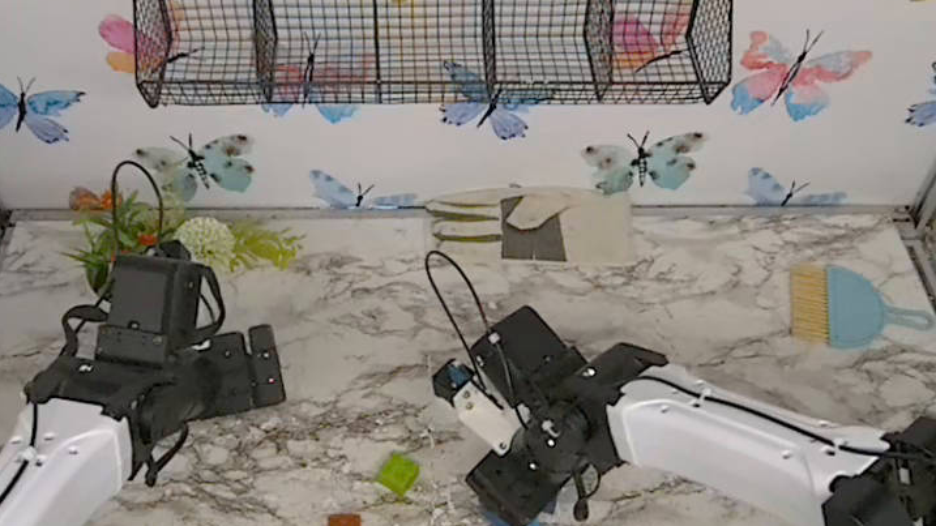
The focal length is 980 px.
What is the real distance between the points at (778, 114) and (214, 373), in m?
0.761
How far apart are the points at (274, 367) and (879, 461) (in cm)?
45.9
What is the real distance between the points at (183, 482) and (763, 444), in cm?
61.6
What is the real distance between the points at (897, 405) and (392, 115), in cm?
65.0
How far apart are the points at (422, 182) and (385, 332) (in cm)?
22.9
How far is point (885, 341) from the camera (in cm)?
111.2
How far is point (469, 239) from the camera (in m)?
1.225
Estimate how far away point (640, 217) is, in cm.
124.0
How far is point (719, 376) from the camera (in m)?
1.085
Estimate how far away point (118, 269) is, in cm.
67.8
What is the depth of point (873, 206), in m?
1.272
